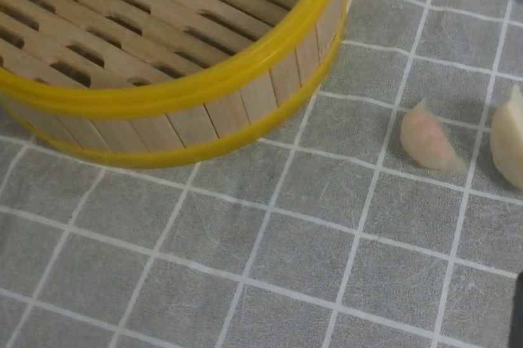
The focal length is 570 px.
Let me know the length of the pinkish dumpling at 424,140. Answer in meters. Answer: 0.037 meters.
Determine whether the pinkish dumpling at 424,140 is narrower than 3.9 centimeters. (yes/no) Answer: Yes.
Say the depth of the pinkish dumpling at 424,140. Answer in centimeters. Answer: 30.2 centimeters.
